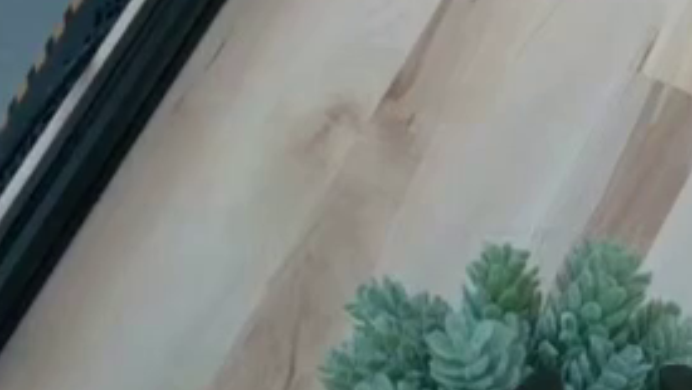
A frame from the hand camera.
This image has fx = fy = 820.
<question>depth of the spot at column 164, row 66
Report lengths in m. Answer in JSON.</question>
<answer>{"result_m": 0.401}</answer>
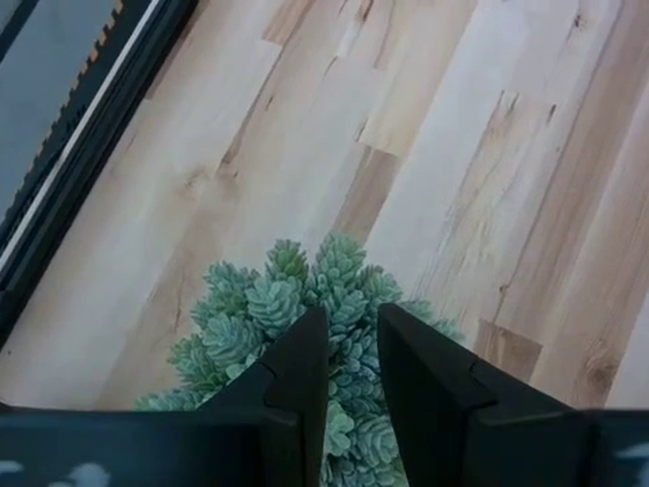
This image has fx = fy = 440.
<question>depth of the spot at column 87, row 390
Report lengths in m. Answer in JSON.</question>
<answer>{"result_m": 0.318}</answer>
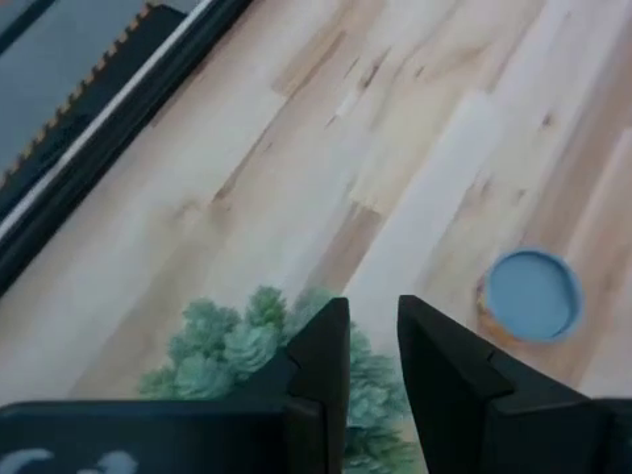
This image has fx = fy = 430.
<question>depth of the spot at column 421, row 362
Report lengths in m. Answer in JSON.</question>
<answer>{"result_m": 0.083}</answer>
